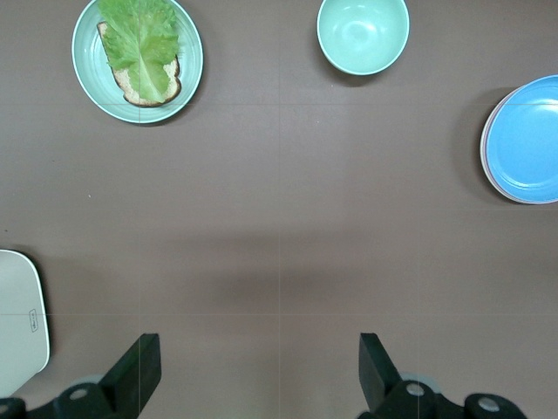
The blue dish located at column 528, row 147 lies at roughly 55 centimeters from the camera.
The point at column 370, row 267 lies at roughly 59 centimeters from the camera.
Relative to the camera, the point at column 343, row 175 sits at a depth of 57 centimeters.
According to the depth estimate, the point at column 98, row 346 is 61 centimeters from the camera.
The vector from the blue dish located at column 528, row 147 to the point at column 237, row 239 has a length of 51 centimeters.
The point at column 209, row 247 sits 59 centimeters from the camera.
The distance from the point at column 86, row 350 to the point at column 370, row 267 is 54 centimeters.
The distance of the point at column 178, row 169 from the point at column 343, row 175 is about 28 centimeters.
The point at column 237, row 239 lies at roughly 58 centimeters from the camera.
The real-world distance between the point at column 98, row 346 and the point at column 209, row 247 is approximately 28 centimeters.
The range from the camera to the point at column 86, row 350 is 62 centimeters.
